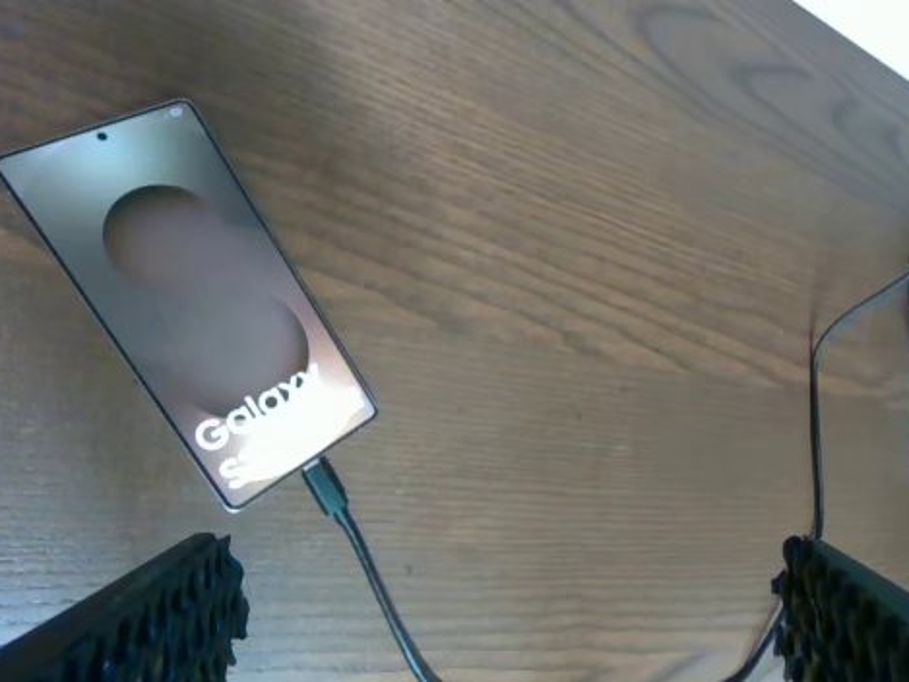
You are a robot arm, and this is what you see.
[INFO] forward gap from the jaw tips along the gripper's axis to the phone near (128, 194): 18.4 centimetres
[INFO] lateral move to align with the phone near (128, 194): 16.0 centimetres to the left
